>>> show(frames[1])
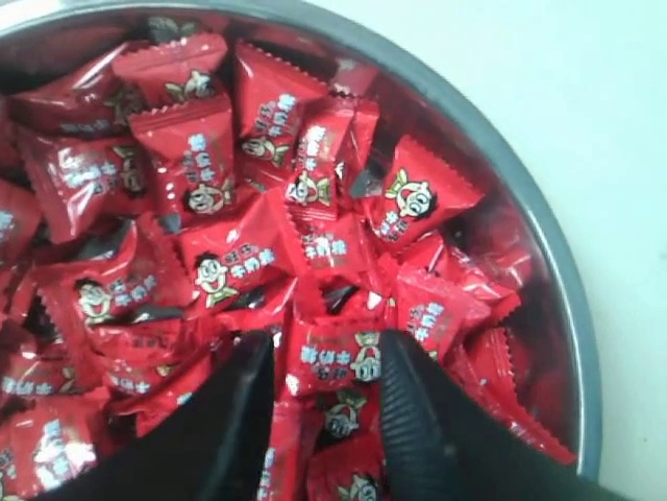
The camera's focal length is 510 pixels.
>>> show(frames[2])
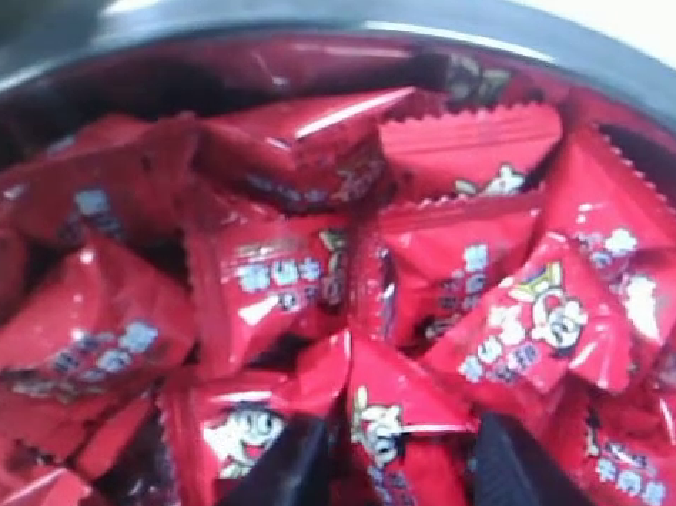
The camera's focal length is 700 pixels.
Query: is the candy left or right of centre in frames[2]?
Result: right
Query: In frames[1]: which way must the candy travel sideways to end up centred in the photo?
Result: right
